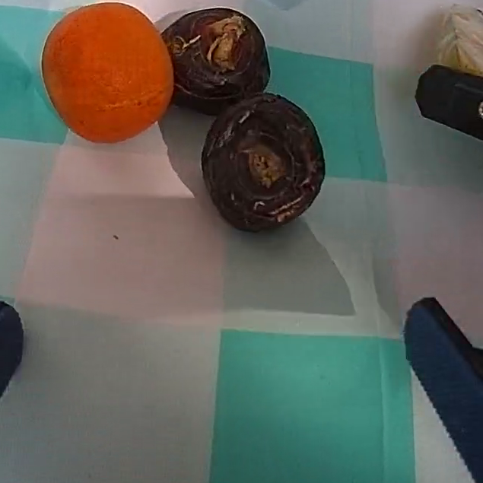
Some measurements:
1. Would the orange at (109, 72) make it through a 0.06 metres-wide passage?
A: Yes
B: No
A
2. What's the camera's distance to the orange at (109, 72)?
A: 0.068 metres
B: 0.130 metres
B
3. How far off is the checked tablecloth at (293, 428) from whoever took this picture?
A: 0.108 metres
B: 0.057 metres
A
